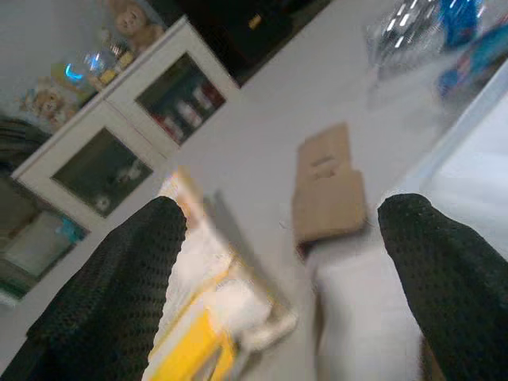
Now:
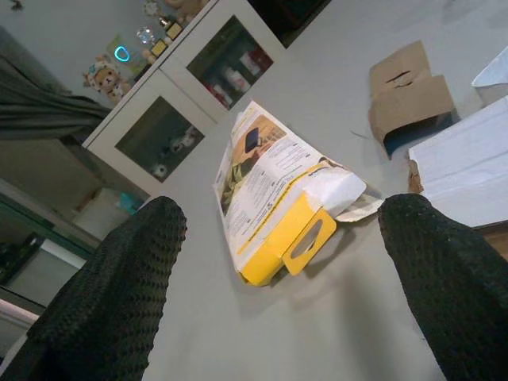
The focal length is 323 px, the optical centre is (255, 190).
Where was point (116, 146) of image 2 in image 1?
[53, 176]
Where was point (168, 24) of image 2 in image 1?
[119, 52]
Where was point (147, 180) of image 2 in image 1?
[87, 214]
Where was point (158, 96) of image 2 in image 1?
[102, 126]
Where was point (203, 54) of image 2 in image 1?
[154, 86]
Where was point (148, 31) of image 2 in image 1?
[96, 58]
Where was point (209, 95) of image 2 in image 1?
[159, 128]
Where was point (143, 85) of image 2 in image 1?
[86, 114]
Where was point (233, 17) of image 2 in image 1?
[186, 52]
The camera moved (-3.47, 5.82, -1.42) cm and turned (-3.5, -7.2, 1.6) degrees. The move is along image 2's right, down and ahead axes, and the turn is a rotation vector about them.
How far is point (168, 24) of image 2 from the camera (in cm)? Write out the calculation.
Same point in image 1: (119, 52)
Lens distortion: small
Without the rotation = (119, 52) rotated by (3.5, 7.2, -1.6) degrees = (158, 38)
Shift in y = 38 - 24 = 14 px
Pixels from centre = 38 - 190 = -152 px
Depth = (focal length * move down - pixels from centre * move ahead) / shift = (323 * 5.82 - (-152) * (-1.42)) / 14 = (1879.86 - 215.84) / 14 = 1664.02 / 14 = 118.9 cm
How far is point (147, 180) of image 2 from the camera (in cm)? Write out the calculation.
Same point in image 1: (87, 214)
Lens distortion: small
Without the rotation = (87, 214) rotated by (3.5, 7.2, -1.6) degrees = (136, 197)
Shift in y = 197 - 180 = 17 px
Pixels from centre = 197 - 190 = 7 px
Depth = (focal length * move down - pixels from centre * move ahead) / shift = (323 * 5.82 - 7 * (-1.42)) / 17 = (1879.86 - (-9.94)) / 17 = 1889.8 / 17 = 111.2 cm
